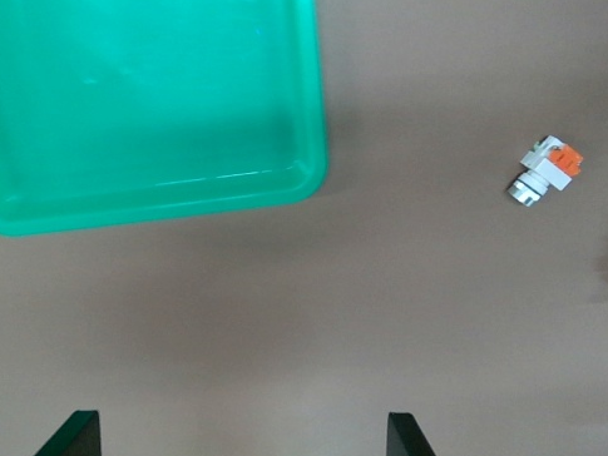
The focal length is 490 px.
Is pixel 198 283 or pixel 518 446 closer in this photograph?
pixel 198 283

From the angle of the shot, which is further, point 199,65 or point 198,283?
point 198,283

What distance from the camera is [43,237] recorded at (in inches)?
18.63

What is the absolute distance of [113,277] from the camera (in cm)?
49.6

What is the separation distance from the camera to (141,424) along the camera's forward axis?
1.887 ft

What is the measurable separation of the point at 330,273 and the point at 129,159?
0.231 m

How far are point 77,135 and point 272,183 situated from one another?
0.186m

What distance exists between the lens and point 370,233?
49.8 cm

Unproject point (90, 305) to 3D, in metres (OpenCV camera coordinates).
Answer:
(-0.229, 0.083, 0.506)

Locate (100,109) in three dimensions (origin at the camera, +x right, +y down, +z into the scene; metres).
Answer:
(-0.184, -0.107, 0.431)

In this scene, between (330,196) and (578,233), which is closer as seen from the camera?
(330,196)

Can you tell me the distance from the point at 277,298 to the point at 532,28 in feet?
1.140

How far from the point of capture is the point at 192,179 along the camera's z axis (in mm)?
463

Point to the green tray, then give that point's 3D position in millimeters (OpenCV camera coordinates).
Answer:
(123,73), at (-159, -136, 421)

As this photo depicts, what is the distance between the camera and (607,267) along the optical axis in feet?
1.759

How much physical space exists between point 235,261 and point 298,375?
165 millimetres

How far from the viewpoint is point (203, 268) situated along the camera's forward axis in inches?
19.66

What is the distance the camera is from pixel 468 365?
22.59 inches
